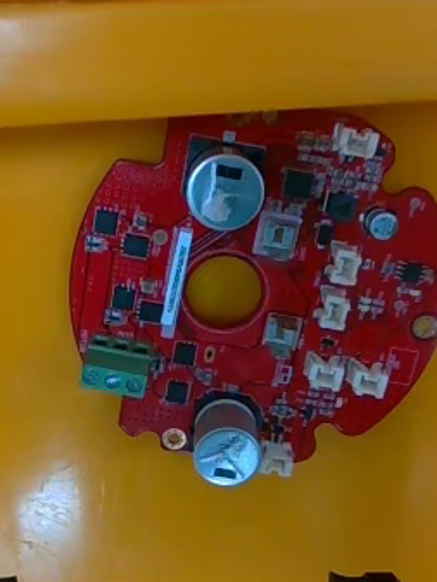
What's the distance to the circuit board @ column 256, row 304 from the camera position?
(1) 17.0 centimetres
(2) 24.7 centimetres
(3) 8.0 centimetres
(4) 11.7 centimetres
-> (1)
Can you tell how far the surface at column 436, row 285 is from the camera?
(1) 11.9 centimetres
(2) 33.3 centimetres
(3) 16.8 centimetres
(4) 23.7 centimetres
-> (3)
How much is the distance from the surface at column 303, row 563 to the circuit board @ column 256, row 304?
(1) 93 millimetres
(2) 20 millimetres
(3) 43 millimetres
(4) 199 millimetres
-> (1)
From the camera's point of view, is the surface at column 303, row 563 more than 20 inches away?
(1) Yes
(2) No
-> (2)
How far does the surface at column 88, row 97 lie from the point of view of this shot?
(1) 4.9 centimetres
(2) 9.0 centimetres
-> (2)
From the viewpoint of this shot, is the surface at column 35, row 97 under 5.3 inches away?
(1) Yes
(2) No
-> (1)
